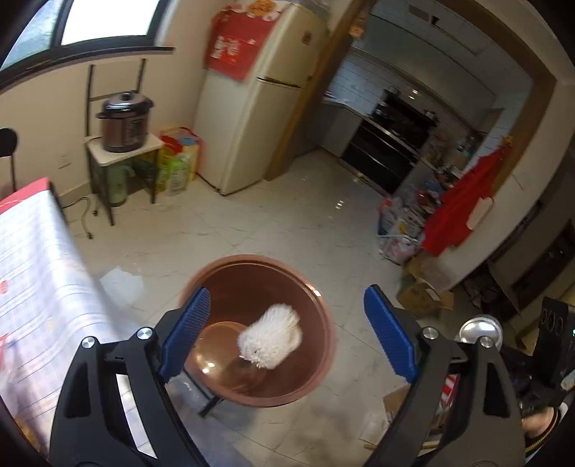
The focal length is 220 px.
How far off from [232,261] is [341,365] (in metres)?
1.000

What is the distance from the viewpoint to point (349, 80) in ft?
9.085

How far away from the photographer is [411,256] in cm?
174.8

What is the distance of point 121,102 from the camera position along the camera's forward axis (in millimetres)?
650

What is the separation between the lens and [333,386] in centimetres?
90.4

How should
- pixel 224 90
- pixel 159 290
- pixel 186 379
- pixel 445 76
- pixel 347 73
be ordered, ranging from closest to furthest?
pixel 186 379
pixel 159 290
pixel 224 90
pixel 445 76
pixel 347 73

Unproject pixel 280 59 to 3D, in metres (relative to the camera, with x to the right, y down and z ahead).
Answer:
(-0.043, -0.946, 0.959)

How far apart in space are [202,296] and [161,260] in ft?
3.603

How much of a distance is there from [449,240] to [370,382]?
1.190 m

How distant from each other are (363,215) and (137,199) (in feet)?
6.728

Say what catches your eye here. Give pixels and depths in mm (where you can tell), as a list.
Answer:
- white foam net (270,340)
- brown bin (323,363): 305 mm

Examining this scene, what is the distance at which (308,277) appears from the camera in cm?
135.2

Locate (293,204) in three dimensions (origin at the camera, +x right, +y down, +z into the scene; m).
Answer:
(0.043, -0.212, 1.834)

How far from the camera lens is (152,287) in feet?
2.934

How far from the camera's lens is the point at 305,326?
40.6cm

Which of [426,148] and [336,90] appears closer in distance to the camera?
[426,148]

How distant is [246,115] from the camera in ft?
3.748

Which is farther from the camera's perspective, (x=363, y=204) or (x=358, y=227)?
(x=363, y=204)
